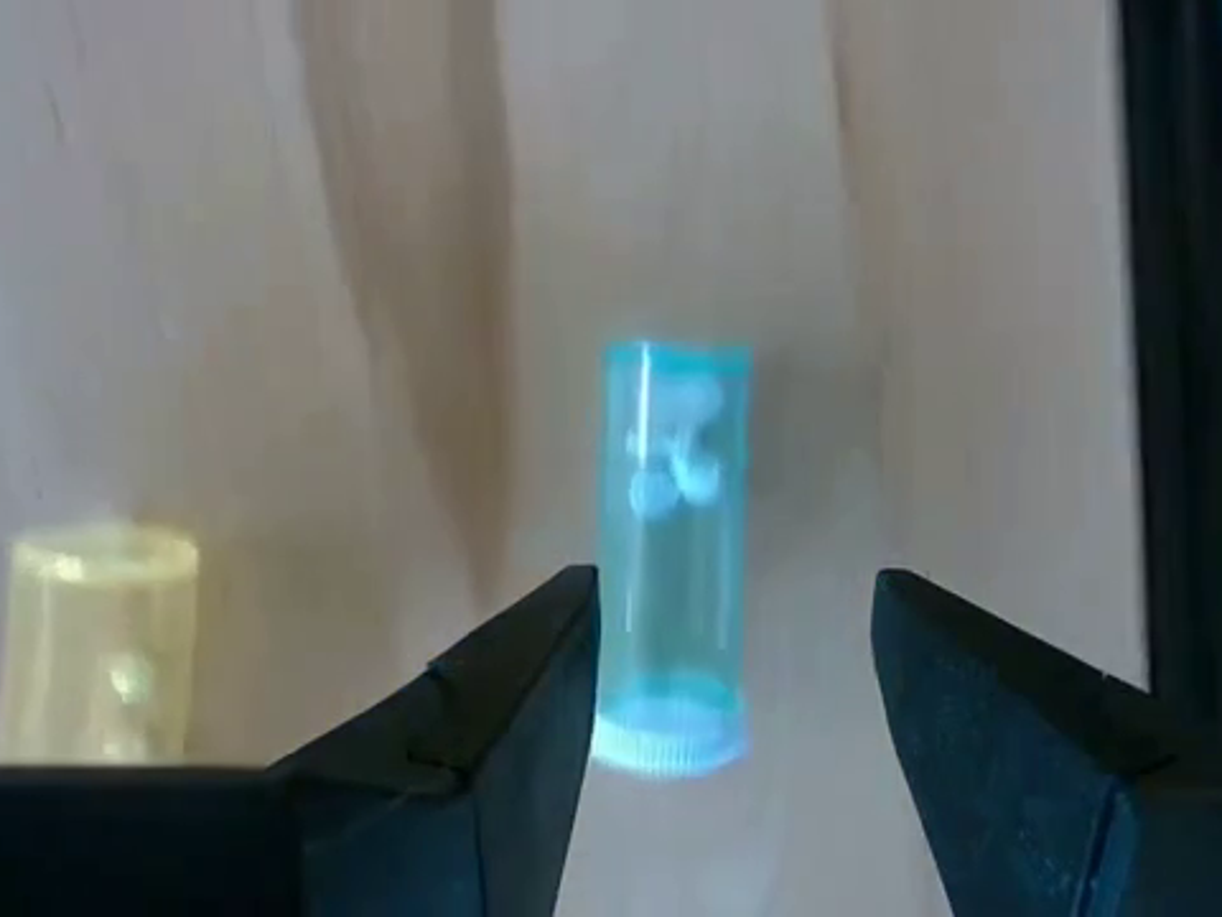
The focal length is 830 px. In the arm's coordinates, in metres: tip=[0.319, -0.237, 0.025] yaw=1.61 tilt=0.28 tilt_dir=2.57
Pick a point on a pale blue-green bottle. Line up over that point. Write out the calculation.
Pale blue-green bottle: pixel (673, 554)
Where the gripper would land: (718, 568)
Offset right in the image ≈ -0.007 m
Offset up in the image ≈ 0.002 m
Image right, in the arm's axes = (cos(yaw), sin(yaw)) = (cos(1.61), sin(1.61)) = (-0.039, 0.999)
Image up, in the arm's axes = (-sin(yaw), cos(yaw)) = (-0.999, -0.039)
Move = offset right · image right + offset up · image up = -0.007 · (-0.039, 0.999) + 0.002 · (-0.999, -0.039) = (-0.002, -0.007) m
New position = tip + move = (0.319, -0.237) + (-0.002, -0.007) = (0.317, -0.244) m
Distance to move = √((-0.002)² + (-0.007)²) = 0.007 m
Lined up before moving (within 0.02 m)? 0.007 < 0.02, so yes
